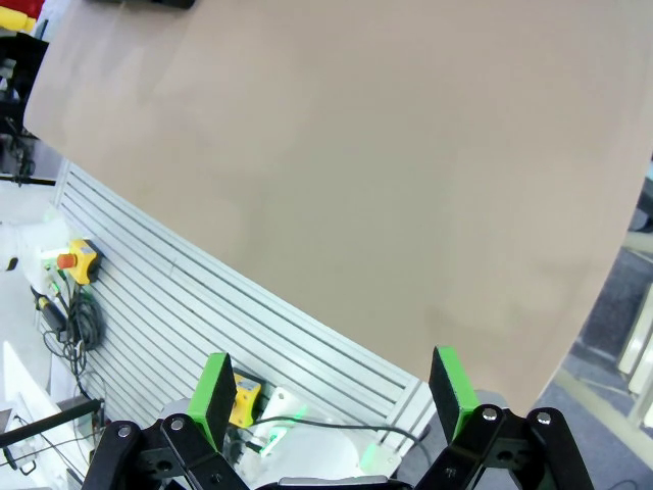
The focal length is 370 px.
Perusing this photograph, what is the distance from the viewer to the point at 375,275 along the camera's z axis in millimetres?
407

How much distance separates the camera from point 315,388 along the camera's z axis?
58.6 centimetres

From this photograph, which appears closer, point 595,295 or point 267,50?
point 595,295

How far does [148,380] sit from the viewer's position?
0.725m

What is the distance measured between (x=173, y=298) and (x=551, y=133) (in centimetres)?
67.5

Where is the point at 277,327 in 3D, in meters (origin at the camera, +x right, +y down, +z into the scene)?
(-0.082, 0.122, 0.603)

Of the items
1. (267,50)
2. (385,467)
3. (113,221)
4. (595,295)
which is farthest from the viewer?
(113,221)

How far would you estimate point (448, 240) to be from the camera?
379 millimetres

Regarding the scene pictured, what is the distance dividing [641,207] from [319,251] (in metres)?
1.296

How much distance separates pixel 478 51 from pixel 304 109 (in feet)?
0.712

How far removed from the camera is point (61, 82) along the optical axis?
0.612 metres

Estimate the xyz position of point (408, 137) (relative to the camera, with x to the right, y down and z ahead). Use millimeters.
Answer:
(90, -127, 386)

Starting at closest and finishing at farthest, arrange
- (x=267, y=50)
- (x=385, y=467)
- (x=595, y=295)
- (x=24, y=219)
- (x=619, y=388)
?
1. (x=595, y=295)
2. (x=267, y=50)
3. (x=385, y=467)
4. (x=24, y=219)
5. (x=619, y=388)

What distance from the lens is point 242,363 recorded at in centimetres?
63.1

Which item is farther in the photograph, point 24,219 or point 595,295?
point 24,219

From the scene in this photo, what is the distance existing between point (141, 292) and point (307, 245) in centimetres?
47.1

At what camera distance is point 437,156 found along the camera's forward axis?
377 millimetres

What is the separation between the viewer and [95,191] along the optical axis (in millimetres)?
760

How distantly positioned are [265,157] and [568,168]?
0.353 m

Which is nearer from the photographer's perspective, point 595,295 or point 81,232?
point 595,295

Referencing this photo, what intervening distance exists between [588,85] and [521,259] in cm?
21.8

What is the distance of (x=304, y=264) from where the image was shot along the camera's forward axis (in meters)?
0.435

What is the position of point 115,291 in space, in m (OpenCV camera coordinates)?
(-0.476, 0.086, 0.745)
